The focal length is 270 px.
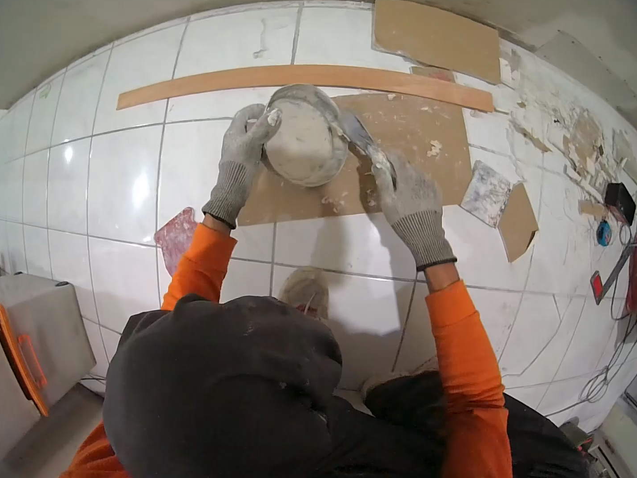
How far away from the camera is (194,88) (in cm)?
51.0

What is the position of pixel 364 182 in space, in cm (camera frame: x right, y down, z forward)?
(8.9, -11.0, 51.7)

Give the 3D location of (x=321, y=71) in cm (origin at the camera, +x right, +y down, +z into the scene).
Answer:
(0.9, -34.6, 48.7)

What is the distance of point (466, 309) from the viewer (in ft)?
1.095

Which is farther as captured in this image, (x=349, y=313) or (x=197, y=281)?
(x=349, y=313)

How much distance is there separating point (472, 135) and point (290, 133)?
1.226 ft

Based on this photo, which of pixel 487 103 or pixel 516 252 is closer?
pixel 487 103

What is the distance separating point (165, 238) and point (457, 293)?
60.2cm

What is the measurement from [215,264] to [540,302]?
2.458 ft

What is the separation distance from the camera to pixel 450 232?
0.518m

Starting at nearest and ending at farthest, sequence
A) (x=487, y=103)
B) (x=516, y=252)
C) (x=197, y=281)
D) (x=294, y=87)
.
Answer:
(x=197, y=281), (x=294, y=87), (x=487, y=103), (x=516, y=252)

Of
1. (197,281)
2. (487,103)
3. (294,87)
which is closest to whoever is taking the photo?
(197,281)

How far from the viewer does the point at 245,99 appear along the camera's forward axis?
20.05 inches

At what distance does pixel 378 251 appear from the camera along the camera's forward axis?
0.543m

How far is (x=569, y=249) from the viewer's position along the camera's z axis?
49.0cm

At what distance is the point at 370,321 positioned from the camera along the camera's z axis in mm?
557

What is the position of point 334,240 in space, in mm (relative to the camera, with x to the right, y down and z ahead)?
(31, 2, 545)

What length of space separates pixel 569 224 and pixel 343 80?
65.6 cm

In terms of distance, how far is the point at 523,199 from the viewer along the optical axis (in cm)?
47.9

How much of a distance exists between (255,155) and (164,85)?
0.423 meters

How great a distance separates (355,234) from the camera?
54.2 cm

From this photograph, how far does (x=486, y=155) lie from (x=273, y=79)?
47.3cm

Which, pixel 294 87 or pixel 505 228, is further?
pixel 505 228
